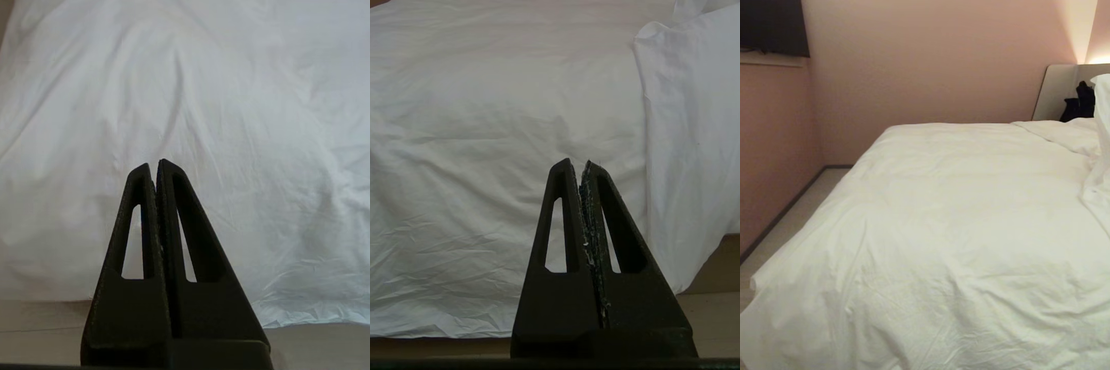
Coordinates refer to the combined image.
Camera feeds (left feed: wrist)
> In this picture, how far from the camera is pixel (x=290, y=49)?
60 cm
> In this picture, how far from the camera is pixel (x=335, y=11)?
71 cm
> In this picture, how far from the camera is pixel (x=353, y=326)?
105 cm
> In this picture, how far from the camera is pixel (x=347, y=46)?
65 cm
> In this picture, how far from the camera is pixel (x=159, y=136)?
45 cm
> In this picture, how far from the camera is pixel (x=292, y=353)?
94 cm
